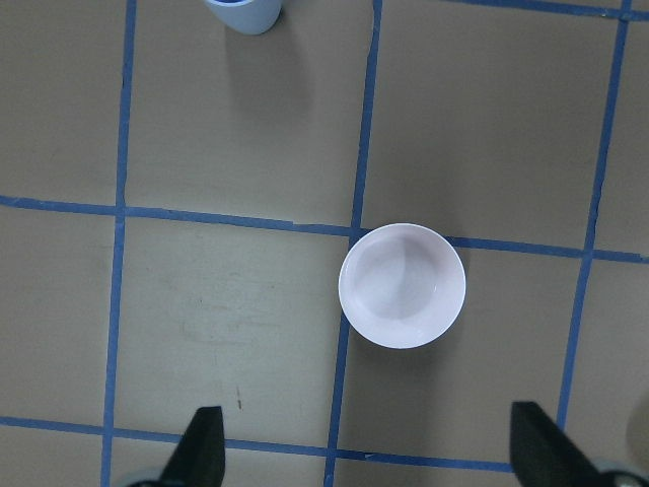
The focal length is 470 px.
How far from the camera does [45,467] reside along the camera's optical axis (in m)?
0.508

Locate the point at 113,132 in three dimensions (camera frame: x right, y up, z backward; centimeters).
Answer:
(-21.4, 10.7, -46.2)

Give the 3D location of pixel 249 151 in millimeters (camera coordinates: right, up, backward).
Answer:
(-81, 89, -465)

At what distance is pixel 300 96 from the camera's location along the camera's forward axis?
1.497ft

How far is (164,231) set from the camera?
0.476m

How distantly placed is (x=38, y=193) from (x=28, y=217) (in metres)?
0.027

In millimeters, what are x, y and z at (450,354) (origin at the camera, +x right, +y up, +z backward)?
(123, -118, -497)

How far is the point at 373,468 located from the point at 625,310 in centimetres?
31.1

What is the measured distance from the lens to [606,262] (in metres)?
0.479

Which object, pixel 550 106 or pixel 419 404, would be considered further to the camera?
pixel 419 404

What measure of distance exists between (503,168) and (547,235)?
8.2 cm

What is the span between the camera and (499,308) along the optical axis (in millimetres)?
488

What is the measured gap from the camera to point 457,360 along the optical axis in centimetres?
49.8

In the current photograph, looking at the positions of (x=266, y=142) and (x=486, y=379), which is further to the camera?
(x=486, y=379)

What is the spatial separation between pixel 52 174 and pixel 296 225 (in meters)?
0.247

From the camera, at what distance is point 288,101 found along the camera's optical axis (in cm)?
45.7

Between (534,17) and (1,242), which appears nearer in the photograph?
(534,17)

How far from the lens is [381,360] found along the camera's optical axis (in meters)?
0.498

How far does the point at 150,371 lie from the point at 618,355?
1.611ft

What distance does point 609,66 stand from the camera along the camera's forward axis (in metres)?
0.448

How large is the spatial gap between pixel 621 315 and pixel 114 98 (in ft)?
1.813
